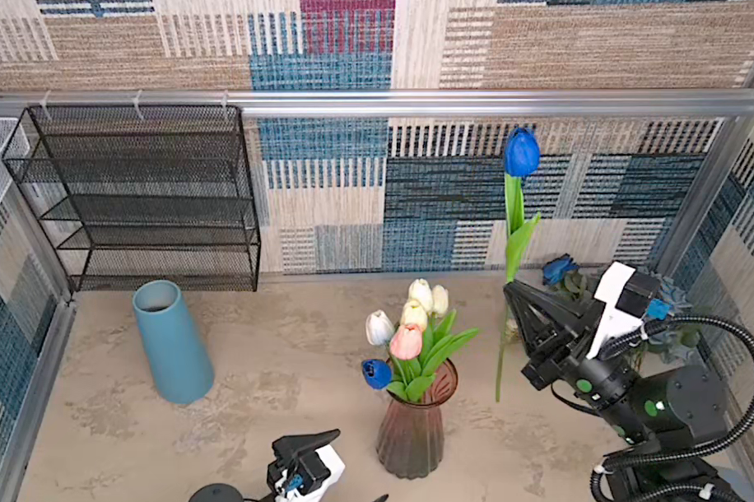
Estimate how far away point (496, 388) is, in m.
0.739
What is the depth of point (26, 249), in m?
1.141
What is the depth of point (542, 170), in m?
1.115
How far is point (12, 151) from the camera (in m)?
0.878
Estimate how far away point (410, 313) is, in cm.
74.8
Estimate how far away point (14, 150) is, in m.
0.876
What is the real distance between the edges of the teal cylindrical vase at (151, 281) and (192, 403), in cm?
23.2
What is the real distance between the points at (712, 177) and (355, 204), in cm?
62.8
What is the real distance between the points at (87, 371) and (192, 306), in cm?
22.3
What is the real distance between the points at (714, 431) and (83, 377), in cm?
94.9
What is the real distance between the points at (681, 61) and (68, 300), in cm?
115.4
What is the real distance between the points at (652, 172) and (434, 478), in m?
0.679
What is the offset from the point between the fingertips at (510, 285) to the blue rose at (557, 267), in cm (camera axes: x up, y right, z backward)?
8.0, 23.3, -52.6
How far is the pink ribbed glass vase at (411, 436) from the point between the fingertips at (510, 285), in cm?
37.1
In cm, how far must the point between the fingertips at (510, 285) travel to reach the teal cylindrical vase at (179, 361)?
53.9
